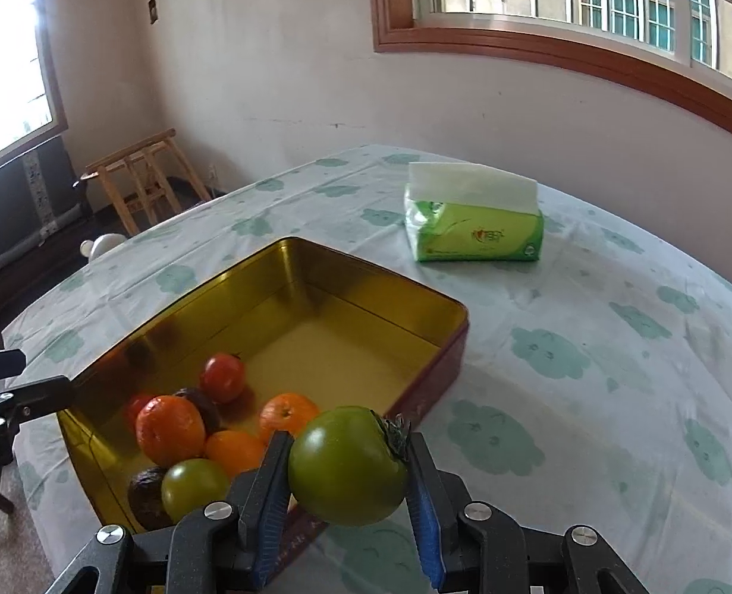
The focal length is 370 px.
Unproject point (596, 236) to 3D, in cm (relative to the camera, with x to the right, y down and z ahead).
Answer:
(30.2, -8.9, 41.0)

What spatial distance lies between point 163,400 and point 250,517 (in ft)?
0.427

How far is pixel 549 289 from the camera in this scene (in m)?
0.319

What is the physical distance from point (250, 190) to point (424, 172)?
330 mm

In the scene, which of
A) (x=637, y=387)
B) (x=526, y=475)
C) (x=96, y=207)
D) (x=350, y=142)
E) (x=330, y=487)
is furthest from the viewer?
(x=96, y=207)

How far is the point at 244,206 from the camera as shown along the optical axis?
0.504 m

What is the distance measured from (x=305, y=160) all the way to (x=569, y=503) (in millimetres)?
1371

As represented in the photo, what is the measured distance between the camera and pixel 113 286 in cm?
36.7

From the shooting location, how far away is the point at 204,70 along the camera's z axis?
1.516m

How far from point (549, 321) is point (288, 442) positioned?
0.258 meters

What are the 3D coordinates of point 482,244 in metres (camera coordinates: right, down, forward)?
(0.112, -0.052, 0.339)

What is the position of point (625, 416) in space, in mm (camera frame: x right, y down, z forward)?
(189, 77, 204)

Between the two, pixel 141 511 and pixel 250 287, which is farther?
pixel 250 287

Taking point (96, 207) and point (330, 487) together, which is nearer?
point (330, 487)

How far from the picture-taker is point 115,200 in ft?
3.529

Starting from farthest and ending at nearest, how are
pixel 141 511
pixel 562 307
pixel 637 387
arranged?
pixel 562 307 → pixel 637 387 → pixel 141 511

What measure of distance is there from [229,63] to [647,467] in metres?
1.861

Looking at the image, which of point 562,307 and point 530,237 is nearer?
point 562,307

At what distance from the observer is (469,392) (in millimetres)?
232

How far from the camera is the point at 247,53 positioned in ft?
4.052

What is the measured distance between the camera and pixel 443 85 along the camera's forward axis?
795mm

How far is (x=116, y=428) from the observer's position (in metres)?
0.209

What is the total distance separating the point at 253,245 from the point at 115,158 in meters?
1.171
